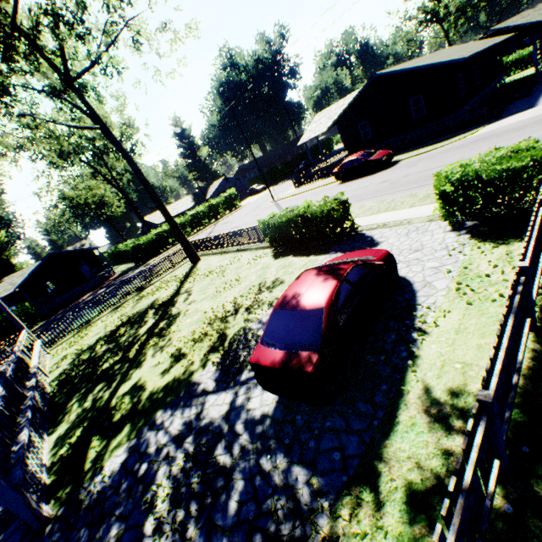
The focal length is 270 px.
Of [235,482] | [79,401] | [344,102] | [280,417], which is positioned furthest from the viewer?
[344,102]

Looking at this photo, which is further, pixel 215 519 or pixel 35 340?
pixel 35 340

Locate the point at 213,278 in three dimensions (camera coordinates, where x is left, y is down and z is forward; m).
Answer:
(3.30, 0.42, 15.62)

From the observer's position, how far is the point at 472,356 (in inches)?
179

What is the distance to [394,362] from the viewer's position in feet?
16.9

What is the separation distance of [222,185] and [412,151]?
136ft

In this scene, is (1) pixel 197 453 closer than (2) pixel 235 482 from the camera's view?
No

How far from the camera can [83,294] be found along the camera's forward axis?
37375 mm

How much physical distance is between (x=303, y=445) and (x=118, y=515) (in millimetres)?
3687

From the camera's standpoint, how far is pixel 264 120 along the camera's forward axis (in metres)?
69.2

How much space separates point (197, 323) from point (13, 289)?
4163 centimetres

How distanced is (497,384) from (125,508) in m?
6.37

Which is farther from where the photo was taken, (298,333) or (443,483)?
(298,333)

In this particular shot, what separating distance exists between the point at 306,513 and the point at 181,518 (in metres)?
2.17

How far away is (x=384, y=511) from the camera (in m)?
3.33

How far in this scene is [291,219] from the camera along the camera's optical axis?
42.4ft

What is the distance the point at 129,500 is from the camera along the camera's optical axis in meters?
5.09

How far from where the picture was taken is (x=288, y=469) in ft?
14.1

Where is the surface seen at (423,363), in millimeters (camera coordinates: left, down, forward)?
(-2739, 1661, 4855)

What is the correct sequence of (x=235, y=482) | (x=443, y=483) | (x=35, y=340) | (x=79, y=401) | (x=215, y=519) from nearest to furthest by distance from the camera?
(x=443, y=483), (x=215, y=519), (x=235, y=482), (x=79, y=401), (x=35, y=340)

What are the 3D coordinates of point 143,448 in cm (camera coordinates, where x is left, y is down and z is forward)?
(289, 402, 614)

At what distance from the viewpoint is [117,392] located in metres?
8.95

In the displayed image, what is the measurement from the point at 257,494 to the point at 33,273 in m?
43.8
